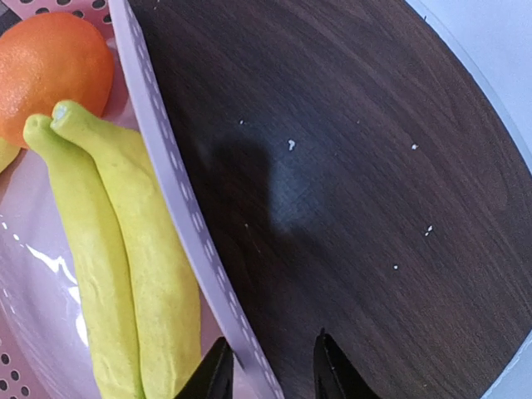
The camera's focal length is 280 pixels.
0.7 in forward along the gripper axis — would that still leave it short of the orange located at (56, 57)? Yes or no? yes
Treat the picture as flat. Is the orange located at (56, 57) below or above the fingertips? above
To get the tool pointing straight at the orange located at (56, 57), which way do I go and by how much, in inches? 3.7 in to the left, 4.2 in up
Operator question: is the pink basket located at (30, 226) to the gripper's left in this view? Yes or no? yes
